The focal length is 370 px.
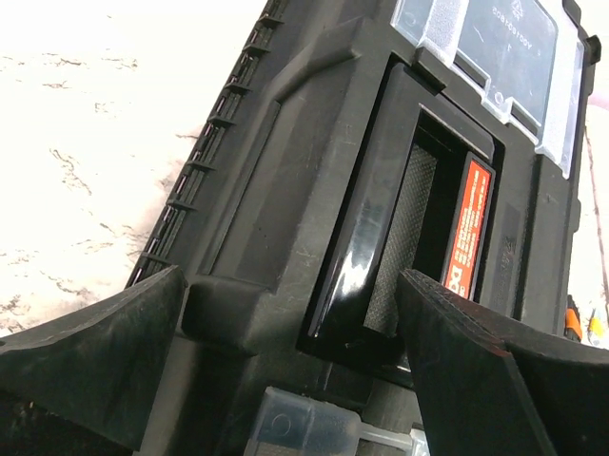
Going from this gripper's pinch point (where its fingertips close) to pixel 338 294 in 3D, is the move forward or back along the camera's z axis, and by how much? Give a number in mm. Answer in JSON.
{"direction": "back", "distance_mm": 24}

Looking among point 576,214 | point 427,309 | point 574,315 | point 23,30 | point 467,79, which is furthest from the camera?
point 574,315

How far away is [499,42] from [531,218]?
9.4cm

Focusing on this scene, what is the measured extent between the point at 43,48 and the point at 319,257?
28.1cm

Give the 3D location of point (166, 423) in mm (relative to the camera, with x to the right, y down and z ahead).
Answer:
(-49, 67, 129)

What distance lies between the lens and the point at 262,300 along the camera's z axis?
0.374ft

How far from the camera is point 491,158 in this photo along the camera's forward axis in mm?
178

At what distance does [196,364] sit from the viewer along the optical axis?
13.1cm

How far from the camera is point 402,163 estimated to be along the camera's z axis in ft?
0.487

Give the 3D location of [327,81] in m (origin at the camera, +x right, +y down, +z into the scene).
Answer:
(0.009, -0.063, 0.153)

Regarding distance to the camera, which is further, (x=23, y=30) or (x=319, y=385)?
(x=23, y=30)

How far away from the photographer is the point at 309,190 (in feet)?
0.419

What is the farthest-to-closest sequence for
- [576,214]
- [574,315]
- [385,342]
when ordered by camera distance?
[574,315] → [576,214] → [385,342]

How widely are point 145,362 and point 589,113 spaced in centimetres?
80.7

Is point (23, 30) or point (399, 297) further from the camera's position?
point (23, 30)

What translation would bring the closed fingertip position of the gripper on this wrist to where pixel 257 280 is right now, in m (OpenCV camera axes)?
(-0.010, -0.003, -0.024)

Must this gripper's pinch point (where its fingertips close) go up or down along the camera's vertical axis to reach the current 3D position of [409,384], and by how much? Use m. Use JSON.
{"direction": "down", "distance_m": 0.038}

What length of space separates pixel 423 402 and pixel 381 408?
24 mm

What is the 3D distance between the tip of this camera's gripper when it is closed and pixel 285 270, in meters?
0.031

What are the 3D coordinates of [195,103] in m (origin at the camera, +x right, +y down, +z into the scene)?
(-0.096, -0.112, 0.320)

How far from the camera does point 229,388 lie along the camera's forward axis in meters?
0.115

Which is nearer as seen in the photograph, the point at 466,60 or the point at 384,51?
the point at 384,51

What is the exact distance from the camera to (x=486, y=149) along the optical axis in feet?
0.579

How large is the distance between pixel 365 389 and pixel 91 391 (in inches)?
3.34

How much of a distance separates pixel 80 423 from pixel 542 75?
10.26 inches

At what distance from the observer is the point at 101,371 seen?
88 mm

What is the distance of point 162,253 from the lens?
182 mm
